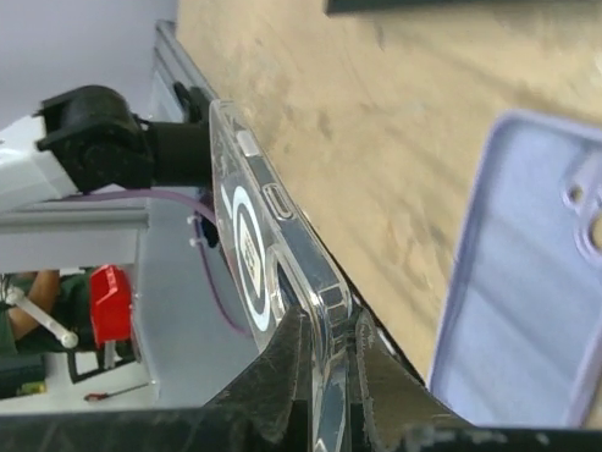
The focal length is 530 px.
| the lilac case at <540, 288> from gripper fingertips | 11cm |
